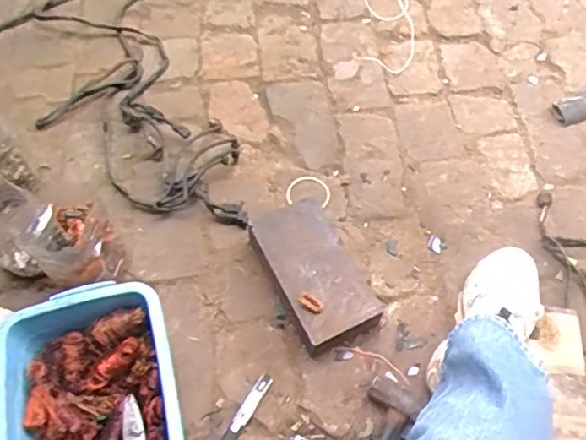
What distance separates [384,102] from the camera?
1101mm

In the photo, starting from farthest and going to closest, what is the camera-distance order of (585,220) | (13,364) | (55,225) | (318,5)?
(318,5) → (585,220) → (55,225) → (13,364)

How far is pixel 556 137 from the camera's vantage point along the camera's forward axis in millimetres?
1049

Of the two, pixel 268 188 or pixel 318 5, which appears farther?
pixel 318 5

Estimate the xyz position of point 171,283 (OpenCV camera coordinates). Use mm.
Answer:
(-194, 103, 965)

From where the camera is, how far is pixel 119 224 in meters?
0.996

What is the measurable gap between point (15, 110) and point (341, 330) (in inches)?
28.16

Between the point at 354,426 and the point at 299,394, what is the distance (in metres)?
0.093

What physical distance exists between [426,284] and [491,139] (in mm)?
315

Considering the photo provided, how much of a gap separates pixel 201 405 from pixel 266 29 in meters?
0.743

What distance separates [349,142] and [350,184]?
0.282 ft

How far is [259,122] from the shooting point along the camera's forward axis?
3.608 ft

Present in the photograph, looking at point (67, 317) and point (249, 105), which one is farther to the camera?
point (249, 105)

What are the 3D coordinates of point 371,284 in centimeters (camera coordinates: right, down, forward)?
(12.8, 10.4, 93.8)

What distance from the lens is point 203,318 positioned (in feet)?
3.055

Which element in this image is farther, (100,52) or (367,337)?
(100,52)

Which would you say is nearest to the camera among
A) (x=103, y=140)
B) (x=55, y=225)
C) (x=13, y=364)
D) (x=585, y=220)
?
(x=13, y=364)

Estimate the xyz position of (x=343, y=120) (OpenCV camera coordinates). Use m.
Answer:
(0.094, -0.185, 1.083)

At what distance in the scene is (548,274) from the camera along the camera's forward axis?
0.921 meters

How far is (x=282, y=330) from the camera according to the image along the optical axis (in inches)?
35.73

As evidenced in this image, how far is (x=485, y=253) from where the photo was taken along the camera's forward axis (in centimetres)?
94.6

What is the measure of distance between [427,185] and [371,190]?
0.099m

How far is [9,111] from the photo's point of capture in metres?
1.093
